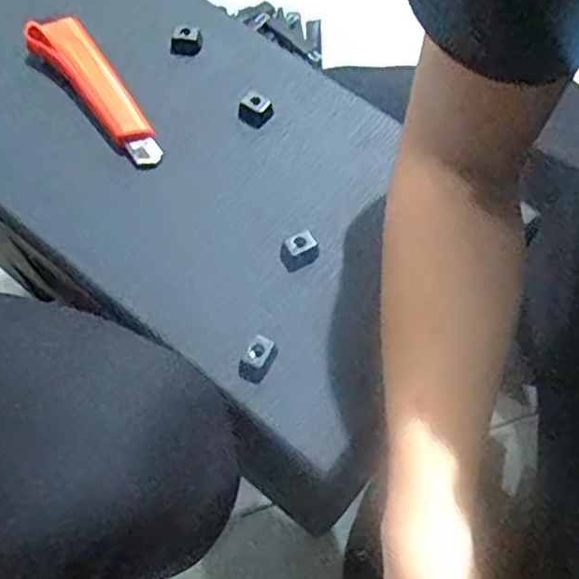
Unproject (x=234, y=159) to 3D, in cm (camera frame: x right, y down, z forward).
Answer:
(-3.9, -9.5, 49.3)

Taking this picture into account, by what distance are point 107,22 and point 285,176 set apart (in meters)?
0.183

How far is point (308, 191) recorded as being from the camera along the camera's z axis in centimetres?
48.1

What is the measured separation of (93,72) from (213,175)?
4.64 inches

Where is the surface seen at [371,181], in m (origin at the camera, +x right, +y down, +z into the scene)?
(0.059, -0.078, 0.480)

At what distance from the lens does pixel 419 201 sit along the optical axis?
39.0 centimetres

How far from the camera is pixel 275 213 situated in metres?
0.475

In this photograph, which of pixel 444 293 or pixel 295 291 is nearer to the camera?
pixel 444 293

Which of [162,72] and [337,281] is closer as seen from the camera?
[337,281]

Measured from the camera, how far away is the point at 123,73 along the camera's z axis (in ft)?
1.672

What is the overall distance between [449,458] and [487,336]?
76 millimetres

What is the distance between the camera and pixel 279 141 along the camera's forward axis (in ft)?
1.633

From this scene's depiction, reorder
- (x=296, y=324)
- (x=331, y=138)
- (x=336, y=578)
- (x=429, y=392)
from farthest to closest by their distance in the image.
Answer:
(x=336, y=578)
(x=331, y=138)
(x=296, y=324)
(x=429, y=392)

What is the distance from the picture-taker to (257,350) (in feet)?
1.338

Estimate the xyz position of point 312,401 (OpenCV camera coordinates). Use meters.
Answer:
(0.014, 0.068, 0.401)

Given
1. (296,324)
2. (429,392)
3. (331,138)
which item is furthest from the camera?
(331,138)

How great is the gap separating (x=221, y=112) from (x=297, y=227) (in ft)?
0.358

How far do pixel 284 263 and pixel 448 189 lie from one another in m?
0.122

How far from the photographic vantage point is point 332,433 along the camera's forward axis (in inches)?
15.35

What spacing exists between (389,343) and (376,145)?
0.172 m

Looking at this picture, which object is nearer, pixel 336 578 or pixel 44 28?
pixel 44 28

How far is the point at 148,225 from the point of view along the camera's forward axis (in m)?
0.486

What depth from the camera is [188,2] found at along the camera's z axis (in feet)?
1.748
